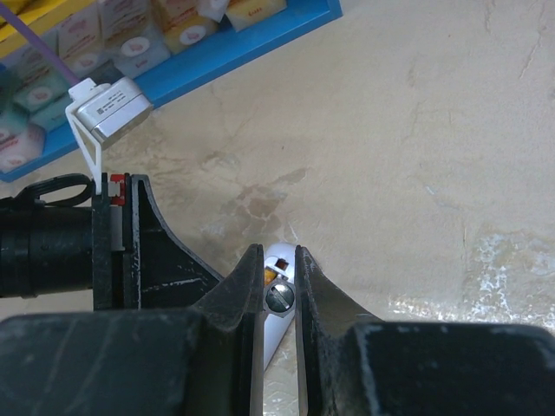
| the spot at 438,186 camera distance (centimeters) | 26.1 |
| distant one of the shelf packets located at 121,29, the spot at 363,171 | shelf packets located at 121,29 |
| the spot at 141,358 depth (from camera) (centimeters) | 3.2 |
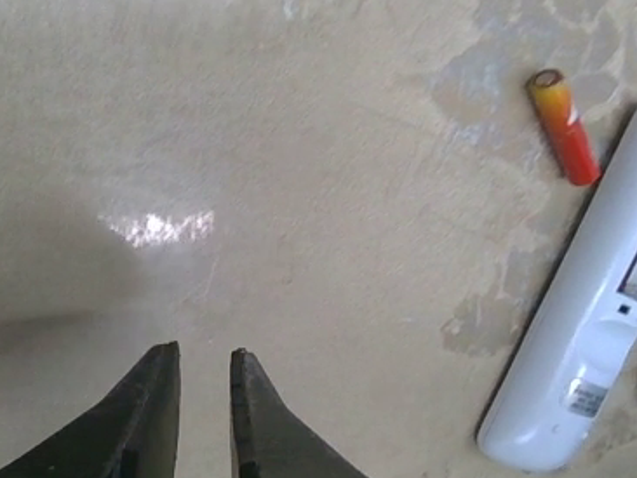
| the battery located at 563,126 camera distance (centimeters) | 22.5 |
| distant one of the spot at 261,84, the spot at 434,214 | spot at 434,214 |
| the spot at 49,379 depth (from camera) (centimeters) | 16.2 |
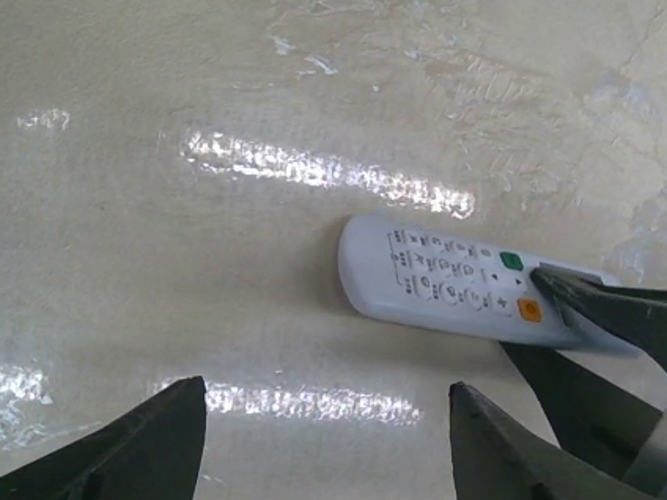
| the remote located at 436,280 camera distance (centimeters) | 23.8 |
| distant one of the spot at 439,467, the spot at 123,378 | spot at 439,467 |
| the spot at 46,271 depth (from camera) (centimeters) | 21.6 |
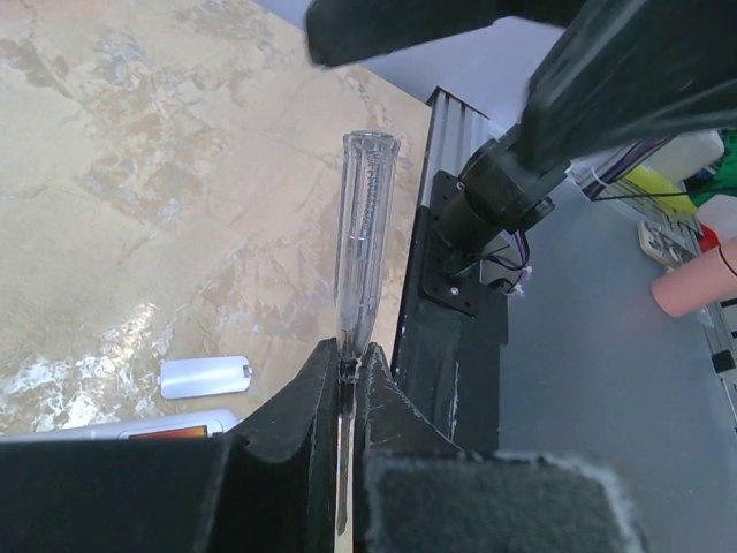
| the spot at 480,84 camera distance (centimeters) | 67.4 |
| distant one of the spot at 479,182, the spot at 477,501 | spot at 479,182 |
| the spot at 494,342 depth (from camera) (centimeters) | 46.7 |
